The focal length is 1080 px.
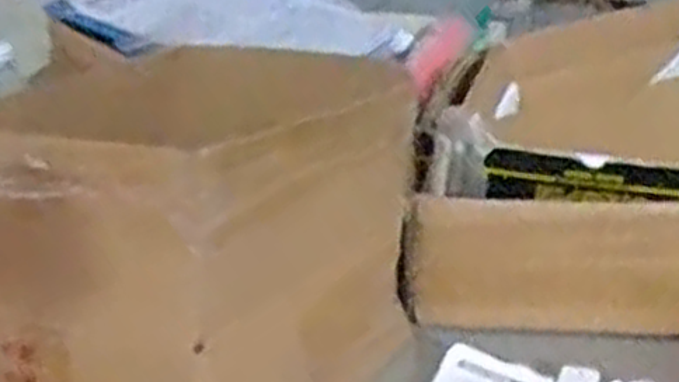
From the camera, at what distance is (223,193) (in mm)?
654

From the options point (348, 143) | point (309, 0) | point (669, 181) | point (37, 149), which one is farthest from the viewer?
point (309, 0)

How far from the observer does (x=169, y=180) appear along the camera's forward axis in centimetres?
63.9

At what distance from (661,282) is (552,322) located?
9.8 centimetres

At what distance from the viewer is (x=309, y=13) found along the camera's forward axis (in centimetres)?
124.5

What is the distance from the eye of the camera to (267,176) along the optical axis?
68.0cm

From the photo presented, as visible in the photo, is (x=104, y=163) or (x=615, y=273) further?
(x=615, y=273)

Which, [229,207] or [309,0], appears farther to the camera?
[309,0]

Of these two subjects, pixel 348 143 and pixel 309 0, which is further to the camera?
pixel 309 0

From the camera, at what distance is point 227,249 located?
669 millimetres

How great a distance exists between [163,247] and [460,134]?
1.030ft

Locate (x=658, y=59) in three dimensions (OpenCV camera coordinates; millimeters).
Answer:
(301, -124, 1016)

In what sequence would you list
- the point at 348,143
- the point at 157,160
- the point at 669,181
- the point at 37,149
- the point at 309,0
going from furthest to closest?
the point at 309,0 → the point at 669,181 → the point at 348,143 → the point at 37,149 → the point at 157,160

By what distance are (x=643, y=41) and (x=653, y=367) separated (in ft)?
1.020

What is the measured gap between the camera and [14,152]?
705 millimetres

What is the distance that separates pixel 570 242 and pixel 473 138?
12.4 centimetres

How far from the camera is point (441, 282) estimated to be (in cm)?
94.6

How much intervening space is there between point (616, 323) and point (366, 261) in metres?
0.225

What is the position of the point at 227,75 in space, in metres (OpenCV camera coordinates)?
(-0.099, -0.103, 0.957)

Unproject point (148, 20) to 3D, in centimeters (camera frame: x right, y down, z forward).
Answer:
(-21.4, -19.0, 120.5)

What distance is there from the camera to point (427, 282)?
0.948 m

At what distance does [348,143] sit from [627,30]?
374 mm

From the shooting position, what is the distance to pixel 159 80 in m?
0.948
